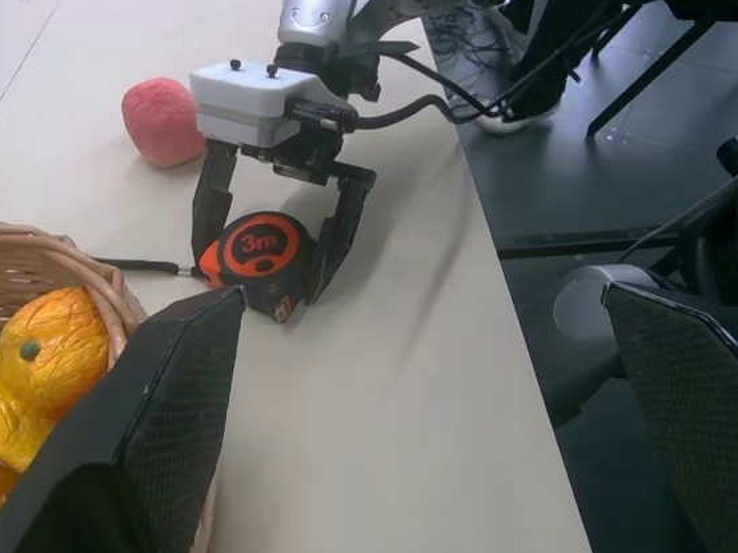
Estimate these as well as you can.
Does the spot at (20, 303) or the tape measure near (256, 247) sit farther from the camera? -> the tape measure near (256, 247)
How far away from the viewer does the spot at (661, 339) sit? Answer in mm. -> 85 millimeters
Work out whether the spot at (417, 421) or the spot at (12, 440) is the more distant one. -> the spot at (417, 421)
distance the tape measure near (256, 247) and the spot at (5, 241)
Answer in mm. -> 123 millimeters
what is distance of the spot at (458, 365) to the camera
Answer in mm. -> 282 millimeters
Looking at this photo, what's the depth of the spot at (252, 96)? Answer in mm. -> 230 millimeters
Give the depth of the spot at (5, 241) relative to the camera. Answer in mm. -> 234 millimeters
